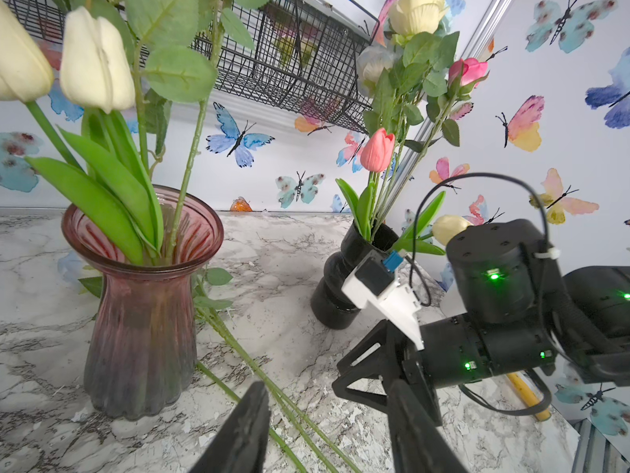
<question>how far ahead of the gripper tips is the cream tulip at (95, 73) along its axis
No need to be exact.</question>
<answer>0.10 meters</answer>
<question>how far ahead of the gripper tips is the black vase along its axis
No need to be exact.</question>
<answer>0.30 meters</answer>
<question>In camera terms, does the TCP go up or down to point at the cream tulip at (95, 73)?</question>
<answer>Up</answer>
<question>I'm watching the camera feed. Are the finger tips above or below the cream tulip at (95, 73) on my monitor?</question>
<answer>Below</answer>
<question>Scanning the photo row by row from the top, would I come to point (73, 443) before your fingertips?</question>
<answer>No</answer>
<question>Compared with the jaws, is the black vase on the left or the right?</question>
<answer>Right</answer>
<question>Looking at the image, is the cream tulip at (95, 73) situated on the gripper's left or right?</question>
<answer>Left</answer>
